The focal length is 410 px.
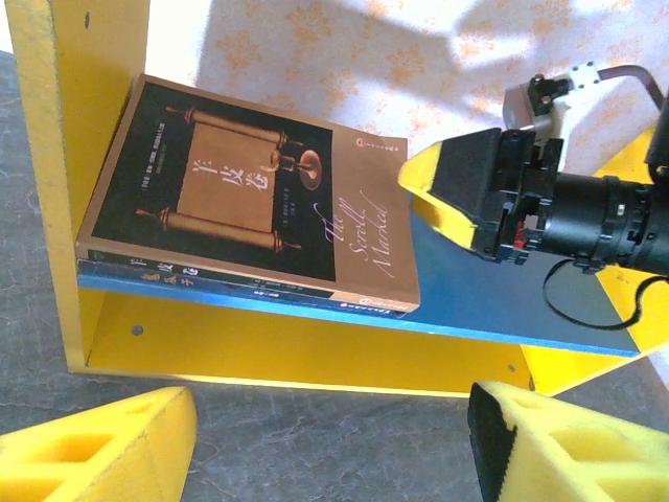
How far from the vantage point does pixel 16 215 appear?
37.7 cm

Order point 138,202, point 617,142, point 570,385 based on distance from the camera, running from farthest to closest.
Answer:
1. point 617,142
2. point 570,385
3. point 138,202

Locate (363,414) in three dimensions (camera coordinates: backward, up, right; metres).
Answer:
(-0.400, -0.159, 0.033)

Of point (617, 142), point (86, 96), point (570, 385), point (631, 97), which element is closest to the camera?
point (86, 96)

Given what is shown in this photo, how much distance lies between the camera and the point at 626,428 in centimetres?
6.9

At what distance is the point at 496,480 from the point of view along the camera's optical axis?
81 millimetres

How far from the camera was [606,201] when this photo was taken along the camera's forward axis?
255 mm

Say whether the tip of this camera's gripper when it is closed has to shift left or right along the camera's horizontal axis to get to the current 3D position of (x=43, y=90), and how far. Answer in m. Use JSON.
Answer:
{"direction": "left", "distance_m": 0.099}

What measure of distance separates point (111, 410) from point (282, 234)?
190 mm

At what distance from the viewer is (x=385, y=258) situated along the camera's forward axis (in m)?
0.290

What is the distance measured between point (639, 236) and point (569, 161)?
0.552 metres

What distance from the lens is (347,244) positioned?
0.282 m

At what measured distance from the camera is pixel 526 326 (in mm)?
352

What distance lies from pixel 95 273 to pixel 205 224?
0.065 m

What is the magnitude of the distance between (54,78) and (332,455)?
1.129 feet

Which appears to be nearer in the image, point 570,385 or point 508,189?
point 508,189

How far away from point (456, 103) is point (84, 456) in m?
0.643

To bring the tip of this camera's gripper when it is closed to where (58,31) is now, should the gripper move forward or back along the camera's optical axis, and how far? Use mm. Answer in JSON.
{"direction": "forward", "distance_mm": 35}

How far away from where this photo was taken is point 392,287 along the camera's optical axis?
0.278 meters

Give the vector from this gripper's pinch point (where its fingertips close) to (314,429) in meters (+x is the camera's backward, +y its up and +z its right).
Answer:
(-0.279, -0.126, -0.015)

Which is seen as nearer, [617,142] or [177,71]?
[177,71]

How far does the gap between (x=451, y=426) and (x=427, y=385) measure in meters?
0.049

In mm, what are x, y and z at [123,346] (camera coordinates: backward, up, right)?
(-337, -78, -170)

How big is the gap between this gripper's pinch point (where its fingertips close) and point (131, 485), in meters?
0.043

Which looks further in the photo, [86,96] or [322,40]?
[322,40]

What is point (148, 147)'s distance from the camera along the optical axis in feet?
0.843

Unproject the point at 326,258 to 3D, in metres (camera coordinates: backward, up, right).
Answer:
(-0.267, -0.004, -0.002)
